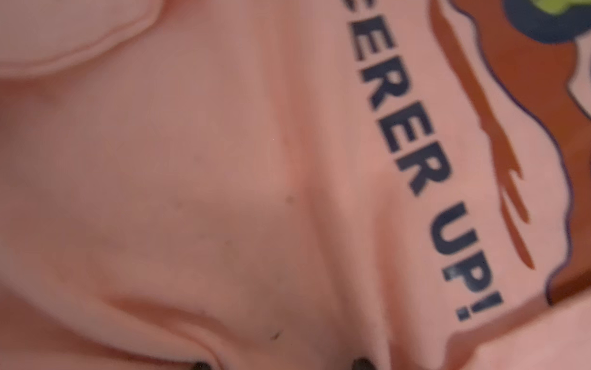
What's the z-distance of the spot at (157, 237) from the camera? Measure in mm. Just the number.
91
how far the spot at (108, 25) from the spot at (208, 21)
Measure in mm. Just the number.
28
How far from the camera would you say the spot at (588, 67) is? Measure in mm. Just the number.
105
